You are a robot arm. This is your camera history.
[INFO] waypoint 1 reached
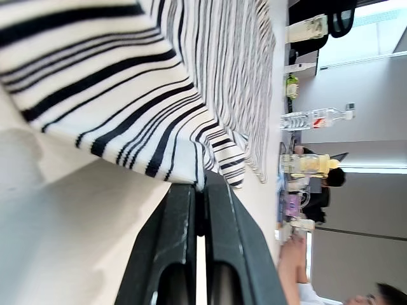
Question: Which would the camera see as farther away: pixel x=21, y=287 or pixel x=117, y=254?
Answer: pixel x=117, y=254

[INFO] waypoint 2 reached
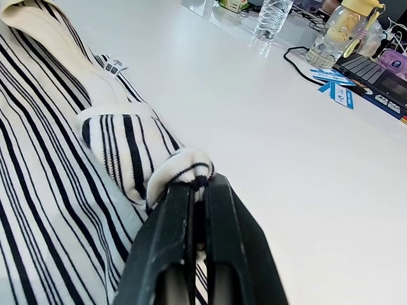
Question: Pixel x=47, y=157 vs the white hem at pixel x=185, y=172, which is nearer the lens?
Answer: the white hem at pixel x=185, y=172

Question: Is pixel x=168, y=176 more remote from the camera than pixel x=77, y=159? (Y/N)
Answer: N

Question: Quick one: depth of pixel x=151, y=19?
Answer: 43.9 centimeters

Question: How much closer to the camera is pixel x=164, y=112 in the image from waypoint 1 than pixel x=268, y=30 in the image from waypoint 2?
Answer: 44.7 centimeters

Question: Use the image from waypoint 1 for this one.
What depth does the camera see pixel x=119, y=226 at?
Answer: 9.9 centimeters

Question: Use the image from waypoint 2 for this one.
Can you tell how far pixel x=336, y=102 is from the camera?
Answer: 42.4 centimeters

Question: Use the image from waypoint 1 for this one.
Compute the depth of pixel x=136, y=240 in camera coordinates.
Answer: 6.2 centimeters

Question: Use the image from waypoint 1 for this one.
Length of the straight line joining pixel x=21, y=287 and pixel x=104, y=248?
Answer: 3.2 centimeters

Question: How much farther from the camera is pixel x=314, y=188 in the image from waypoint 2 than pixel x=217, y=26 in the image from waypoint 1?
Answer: 5.7 centimeters

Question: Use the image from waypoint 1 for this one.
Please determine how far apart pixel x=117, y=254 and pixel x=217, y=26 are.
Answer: 20.0 centimeters

